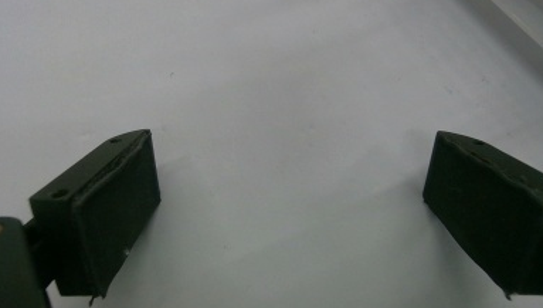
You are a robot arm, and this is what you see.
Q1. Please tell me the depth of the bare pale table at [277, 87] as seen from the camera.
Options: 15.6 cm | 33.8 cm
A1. 15.6 cm

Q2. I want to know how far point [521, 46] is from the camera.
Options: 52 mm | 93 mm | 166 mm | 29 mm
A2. 166 mm

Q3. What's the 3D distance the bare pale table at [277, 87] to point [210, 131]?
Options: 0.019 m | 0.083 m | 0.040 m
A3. 0.040 m

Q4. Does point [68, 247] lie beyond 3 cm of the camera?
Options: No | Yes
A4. Yes

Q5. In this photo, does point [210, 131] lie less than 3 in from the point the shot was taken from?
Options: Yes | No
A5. No

